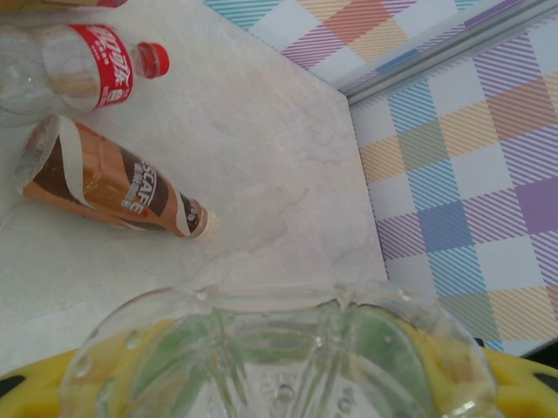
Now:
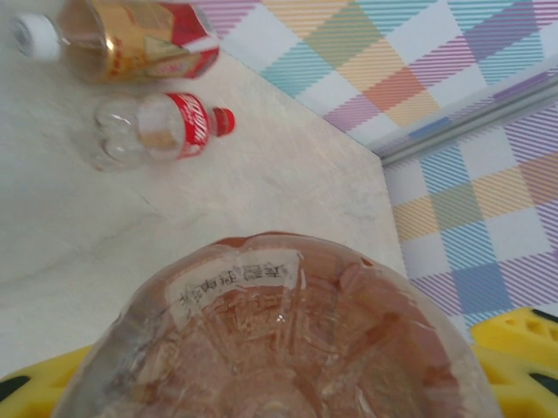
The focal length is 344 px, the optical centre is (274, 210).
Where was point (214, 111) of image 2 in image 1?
[140, 46]
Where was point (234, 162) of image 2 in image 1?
[175, 107]
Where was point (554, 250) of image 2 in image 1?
[515, 186]
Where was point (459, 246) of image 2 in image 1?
[425, 186]
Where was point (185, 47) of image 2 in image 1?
out of view
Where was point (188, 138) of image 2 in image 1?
[106, 82]
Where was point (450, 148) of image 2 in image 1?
[418, 83]
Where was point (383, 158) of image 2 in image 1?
[349, 96]
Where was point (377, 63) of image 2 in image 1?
out of view
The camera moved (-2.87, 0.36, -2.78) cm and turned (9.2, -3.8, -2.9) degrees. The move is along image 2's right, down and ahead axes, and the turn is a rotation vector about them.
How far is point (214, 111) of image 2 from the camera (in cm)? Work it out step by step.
Match in image 1: (140, 46)
Lens distortion: small
Without the rotation = (140, 46) rotated by (-9.2, 3.8, 2.9) degrees = (179, 107)
Disparity in x = 179 - 214 = -35 px
Pixels from centre = 179 - 274 = -95 px
Depth = (focal length * move right - pixels from centre * move ahead) / disparity = (344 * (-2.87) - (-95) * (-2.78)) / (-35) = (-987.28 - 264.1) / (-35) = -1251.38 / (-35) = 35.8 cm
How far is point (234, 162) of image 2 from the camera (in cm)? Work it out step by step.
Match in image 1: (175, 107)
Lens distortion: small
Without the rotation = (175, 107) rotated by (-9.2, 3.8, 2.9) degrees = (206, 162)
Disparity in x = 206 - 234 = -28 px
Pixels from centre = 206 - 274 = -68 px
Depth = (focal length * move right - pixels from centre * move ahead) / disparity = (344 * (-2.87) - (-68) * (-2.78)) / (-28) = (-987.28 - 189.04) / (-28) = -1176.32 / (-28) = 42.0 cm
